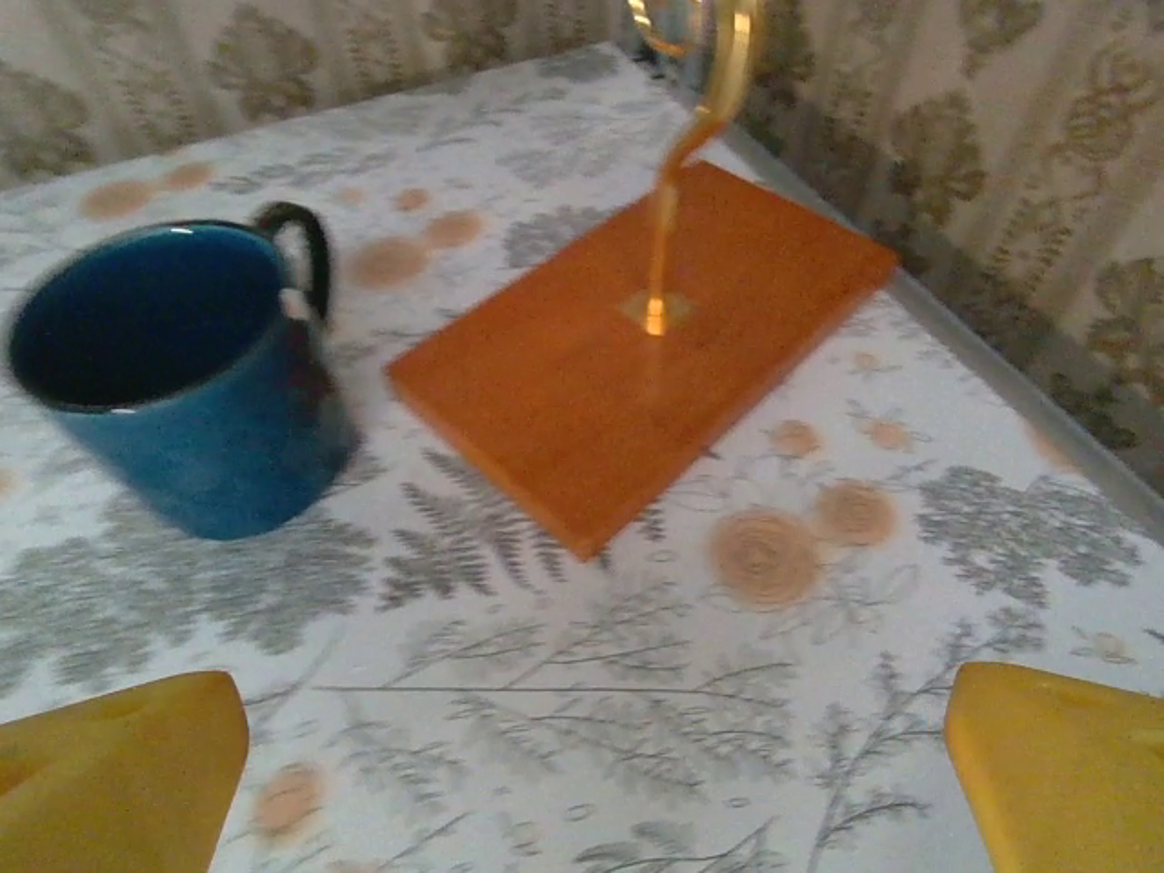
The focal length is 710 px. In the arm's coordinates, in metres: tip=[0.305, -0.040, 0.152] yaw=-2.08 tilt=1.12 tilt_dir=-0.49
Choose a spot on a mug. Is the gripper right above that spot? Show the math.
Mug: pixel (164, 346)
Where the gripper would land: (615, 870)
Gap right in the picture ≈ -0.164 m
Gap up in the picture ≈ 0.166 m
Picture right, in the arm's axes = (cos(yaw), sin(yaw)) = (cos(-2.08), sin(-2.08)) = (-0.487, -0.873)
Picture up, in the arm's axes = (-sin(yaw), cos(yaw)) = (0.873, -0.487)
Move = gap right × picture right + gap up × picture up = -0.164 × (-0.487, -0.873) + 0.166 × (0.873, -0.487) = (0.225, 0.062) m
Goal = tip + move = (0.305, -0.040) + (0.225, 0.062) = (0.530, 0.022) m
Length of the move = √(0.225² + 0.062²) = 0.233 m
Lined up (within 0.02 m)? 0.233 ≥ 0.02, so no
